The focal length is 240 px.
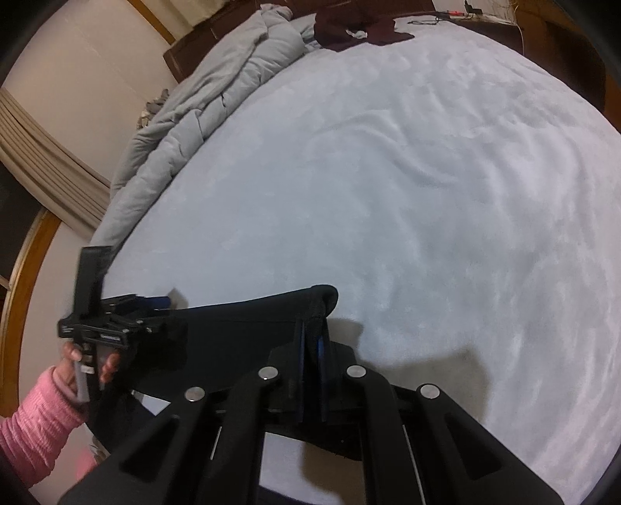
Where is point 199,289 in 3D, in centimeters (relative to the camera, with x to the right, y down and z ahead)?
(-15.9, 3.5, 30.7)

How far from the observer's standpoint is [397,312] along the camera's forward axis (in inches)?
6.49

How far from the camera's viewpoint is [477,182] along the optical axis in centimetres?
17.3

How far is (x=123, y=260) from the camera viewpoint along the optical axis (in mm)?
567

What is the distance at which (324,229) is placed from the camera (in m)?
0.242

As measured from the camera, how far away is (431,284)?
0.160 meters

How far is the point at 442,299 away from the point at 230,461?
15.9 centimetres

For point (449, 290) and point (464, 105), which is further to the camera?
point (464, 105)

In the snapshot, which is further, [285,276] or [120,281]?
[120,281]

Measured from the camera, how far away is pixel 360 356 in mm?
163

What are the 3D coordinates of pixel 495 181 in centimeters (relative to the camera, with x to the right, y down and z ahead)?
(16.9, -7.8, 16.3)

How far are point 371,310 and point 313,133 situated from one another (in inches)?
12.61

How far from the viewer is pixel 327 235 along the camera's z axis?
0.237 meters

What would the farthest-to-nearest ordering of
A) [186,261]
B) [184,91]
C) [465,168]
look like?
[184,91], [186,261], [465,168]

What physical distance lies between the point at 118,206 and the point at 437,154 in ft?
2.848

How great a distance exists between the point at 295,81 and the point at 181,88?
63.5cm

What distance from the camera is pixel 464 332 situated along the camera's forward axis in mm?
132

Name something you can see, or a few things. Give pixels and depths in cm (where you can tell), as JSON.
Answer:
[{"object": "pink sleeve", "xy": [35, 427]}, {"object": "grey duvet", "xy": [202, 104], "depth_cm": 63.8}, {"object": "pants", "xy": [248, 330]}, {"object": "dark red garment", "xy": [349, 27]}, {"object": "pale sheet", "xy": [427, 194], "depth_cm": 19.7}]
